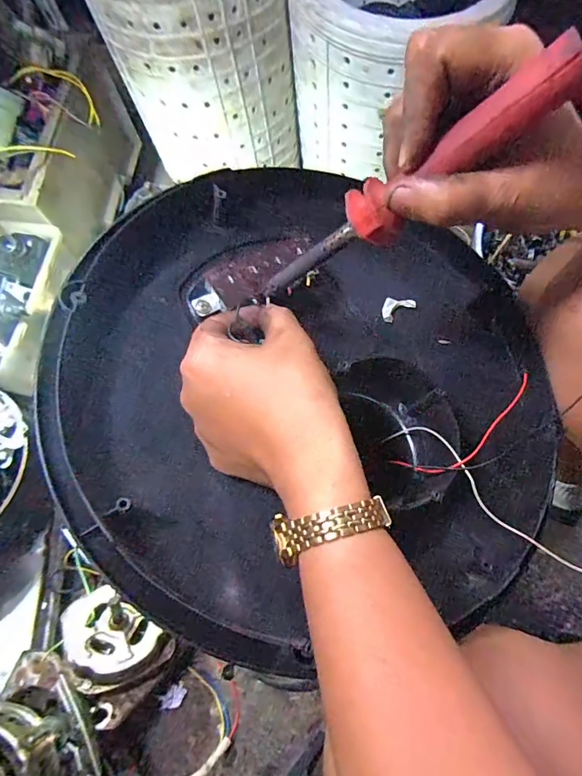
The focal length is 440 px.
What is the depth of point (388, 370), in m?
0.25
